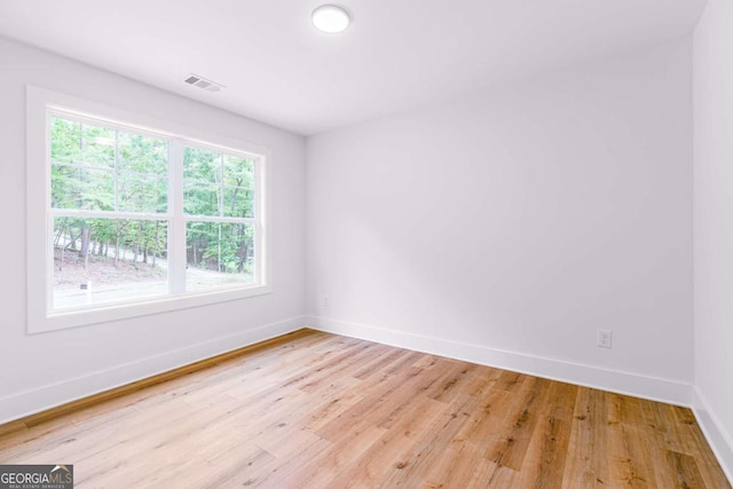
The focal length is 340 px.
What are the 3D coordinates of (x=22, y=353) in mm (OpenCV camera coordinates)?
(-2314, 731, 2273)

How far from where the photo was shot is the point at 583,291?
2.69m

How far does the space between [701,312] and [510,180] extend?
1.57 m

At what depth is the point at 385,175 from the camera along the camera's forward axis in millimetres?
3793

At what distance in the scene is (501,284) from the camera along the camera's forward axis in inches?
121

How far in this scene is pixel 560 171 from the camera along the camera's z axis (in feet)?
9.11

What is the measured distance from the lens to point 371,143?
3.89m

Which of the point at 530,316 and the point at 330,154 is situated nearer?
the point at 530,316

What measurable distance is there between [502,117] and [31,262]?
3808 millimetres

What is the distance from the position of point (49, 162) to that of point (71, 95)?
52cm

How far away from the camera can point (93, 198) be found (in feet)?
8.78

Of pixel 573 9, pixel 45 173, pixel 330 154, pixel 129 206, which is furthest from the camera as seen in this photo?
pixel 330 154

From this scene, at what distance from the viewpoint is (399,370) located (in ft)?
9.96

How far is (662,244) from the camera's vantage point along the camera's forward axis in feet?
7.89

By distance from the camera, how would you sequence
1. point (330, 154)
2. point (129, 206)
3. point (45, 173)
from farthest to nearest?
1. point (330, 154)
2. point (129, 206)
3. point (45, 173)

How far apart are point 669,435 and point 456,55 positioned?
2820 millimetres

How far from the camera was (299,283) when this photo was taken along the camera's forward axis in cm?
445

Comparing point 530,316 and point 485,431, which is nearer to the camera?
point 485,431

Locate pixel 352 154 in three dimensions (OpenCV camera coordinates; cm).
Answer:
(-17, -109, 406)

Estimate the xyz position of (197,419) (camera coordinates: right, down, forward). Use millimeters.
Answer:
(-1101, 1142, 2203)

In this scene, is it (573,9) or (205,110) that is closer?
(573,9)

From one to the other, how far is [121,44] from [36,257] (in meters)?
1.58

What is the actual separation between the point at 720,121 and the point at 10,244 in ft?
14.2
